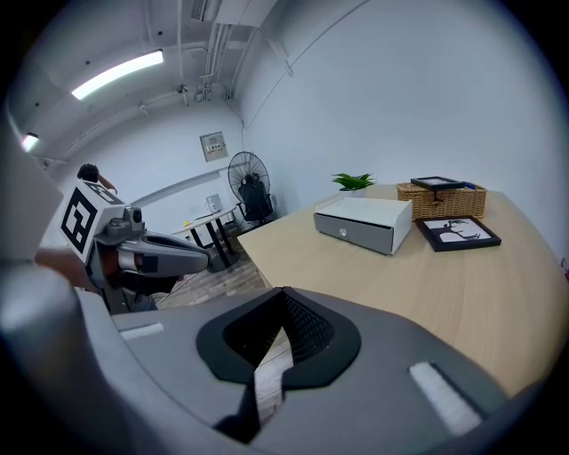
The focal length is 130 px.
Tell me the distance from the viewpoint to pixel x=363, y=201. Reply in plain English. Pixel x=363, y=201 appears at a camera distance of 378 mm.
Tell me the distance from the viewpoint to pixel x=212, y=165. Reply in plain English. Pixel x=212, y=165 appears at a camera distance of 2324 mm.
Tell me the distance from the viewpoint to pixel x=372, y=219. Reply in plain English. Pixel x=372, y=219 appears at a camera distance of 262 mm.
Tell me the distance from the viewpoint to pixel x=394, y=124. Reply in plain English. Pixel x=394, y=124 appears at a camera distance of 582 mm.
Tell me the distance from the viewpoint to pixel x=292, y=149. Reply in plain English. Pixel x=292, y=149 appears at a camera distance of 1515 mm.
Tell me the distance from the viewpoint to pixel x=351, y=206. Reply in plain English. Pixel x=351, y=206 appears at a camera distance of 370 mm.
